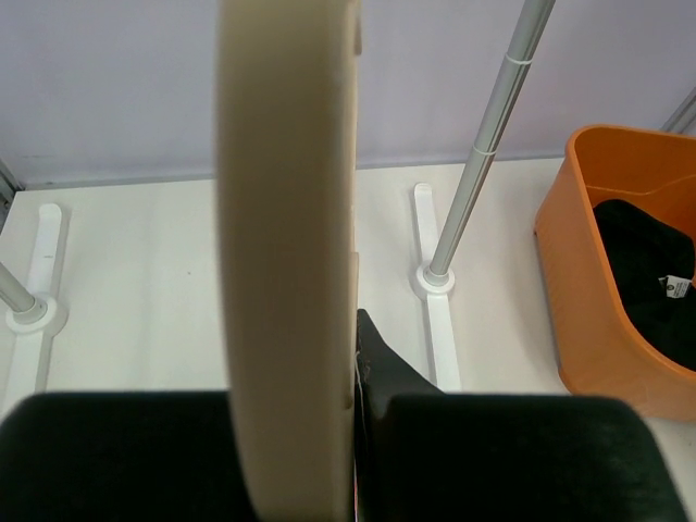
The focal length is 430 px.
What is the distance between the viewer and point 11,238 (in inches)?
23.34

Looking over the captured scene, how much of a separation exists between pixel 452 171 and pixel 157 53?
0.498 metres

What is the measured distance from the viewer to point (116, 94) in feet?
1.905

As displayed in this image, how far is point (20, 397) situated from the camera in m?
0.457

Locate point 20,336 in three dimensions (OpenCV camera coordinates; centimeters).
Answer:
(-39.0, 8.5, 49.6)

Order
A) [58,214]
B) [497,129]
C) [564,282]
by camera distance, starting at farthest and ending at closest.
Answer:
[58,214] > [564,282] > [497,129]

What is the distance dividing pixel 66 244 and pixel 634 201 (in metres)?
0.870

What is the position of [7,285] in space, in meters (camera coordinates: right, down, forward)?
(-0.373, 0.022, 0.456)

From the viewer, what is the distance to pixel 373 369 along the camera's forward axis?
9.0 centimetres

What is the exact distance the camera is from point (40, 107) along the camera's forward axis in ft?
1.893

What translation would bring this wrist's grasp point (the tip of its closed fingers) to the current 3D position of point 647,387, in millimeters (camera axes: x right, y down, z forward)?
(298, 103, 267)

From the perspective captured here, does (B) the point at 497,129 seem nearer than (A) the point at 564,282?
Yes

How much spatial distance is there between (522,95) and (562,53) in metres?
0.080

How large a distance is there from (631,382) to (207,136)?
647mm

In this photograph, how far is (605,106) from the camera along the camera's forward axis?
0.757 m

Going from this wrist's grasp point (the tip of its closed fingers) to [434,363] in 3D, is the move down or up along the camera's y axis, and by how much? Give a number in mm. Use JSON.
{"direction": "down", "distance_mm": 103}

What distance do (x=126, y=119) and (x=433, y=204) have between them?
0.486m

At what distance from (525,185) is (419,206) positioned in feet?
0.741

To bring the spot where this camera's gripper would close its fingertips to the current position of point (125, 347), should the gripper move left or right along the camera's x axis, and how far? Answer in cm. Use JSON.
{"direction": "left", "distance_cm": 27.6}

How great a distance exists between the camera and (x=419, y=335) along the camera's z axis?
0.564 metres

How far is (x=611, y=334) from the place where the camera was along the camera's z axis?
43.3 centimetres

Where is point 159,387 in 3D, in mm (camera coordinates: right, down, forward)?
(-224, 144, 495)

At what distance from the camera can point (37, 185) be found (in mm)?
667

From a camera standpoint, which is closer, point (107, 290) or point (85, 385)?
point (85, 385)

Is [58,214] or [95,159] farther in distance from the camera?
[95,159]

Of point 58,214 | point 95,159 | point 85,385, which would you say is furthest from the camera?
point 95,159

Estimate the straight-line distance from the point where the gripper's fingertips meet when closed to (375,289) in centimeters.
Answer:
45.2
